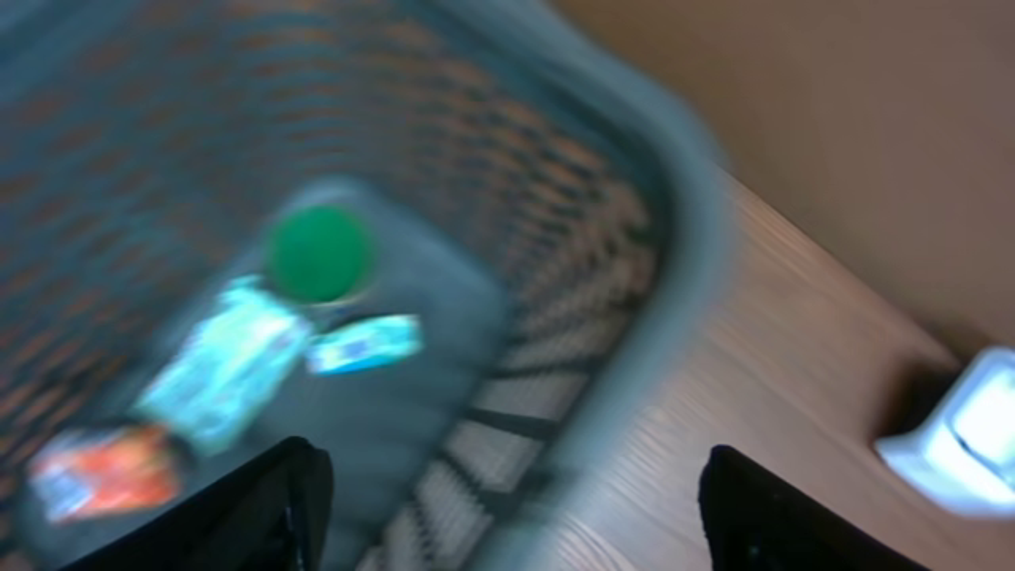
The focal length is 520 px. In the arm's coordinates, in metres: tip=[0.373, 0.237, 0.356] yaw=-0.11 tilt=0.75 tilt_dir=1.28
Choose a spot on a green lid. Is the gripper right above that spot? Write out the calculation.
Green lid: pixel (319, 248)
Where the gripper would land: (436, 442)
Offset right in the image ≈ -0.090 m
Offset up in the image ≈ 0.128 m
Image right, in the arm's axes = (cos(yaw), sin(yaw)) = (cos(-0.11), sin(-0.11)) = (0.994, -0.110)
Image up, in the arm's axes = (-sin(yaw), cos(yaw)) = (0.110, 0.994)
Move = offset right × image right + offset up × image up = -0.090 × (0.994, -0.110) + 0.128 × (0.110, 0.994) = (-0.075, 0.137) m
Goal = tip + move = (0.373, 0.237) + (-0.075, 0.137) = (0.298, 0.374) m
Length of the move = √((-0.075)² + 0.137²) = 0.156 m
Lined up (within 0.02 m)? 0.156 ≥ 0.02, so no
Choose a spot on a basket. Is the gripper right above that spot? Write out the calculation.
Basket: pixel (438, 113)
Where the gripper would land: (436, 442)
Offset right in the image ≈ -0.014 m
Offset up in the image ≈ 0.192 m
Image right, in the arm's axes = (cos(yaw), sin(yaw)) = (cos(-0.11), sin(-0.11)) = (0.994, -0.110)
Image up, in the arm's axes = (-sin(yaw), cos(yaw)) = (0.110, 0.994)
Move = offset right × image right + offset up × image up = -0.014 × (0.994, -0.110) + 0.192 × (0.110, 0.994) = (0.007, 0.192) m
Goal = tip + move = (0.373, 0.237) + (0.007, 0.192) = (0.380, 0.429) m
Length of the move = √(0.007² + 0.192²) = 0.192 m
Lined up (within 0.02 m)? 0.192 ≥ 0.02, so no
